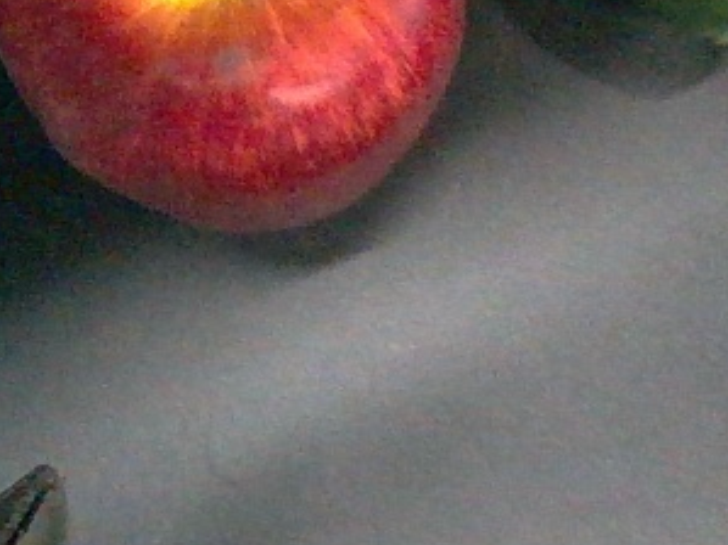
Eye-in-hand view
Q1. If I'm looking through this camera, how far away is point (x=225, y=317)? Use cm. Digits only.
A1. 20.0

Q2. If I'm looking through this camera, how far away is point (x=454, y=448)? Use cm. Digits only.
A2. 20.2

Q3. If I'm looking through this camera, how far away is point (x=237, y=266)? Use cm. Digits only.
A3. 20.1

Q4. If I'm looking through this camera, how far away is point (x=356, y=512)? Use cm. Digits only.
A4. 20.1

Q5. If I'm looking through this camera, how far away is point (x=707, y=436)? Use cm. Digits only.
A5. 20.5

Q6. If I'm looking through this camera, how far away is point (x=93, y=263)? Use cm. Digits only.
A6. 19.9

